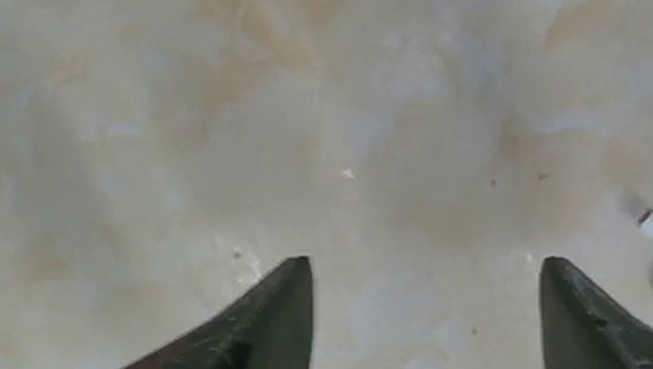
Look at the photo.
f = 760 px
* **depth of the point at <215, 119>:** 0.21 m
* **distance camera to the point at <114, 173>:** 0.23 m
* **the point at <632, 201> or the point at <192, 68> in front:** the point at <632, 201>
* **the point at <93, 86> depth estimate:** 0.22 m
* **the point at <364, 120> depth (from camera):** 0.20 m
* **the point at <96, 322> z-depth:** 0.24 m
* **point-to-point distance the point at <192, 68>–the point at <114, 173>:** 0.04 m
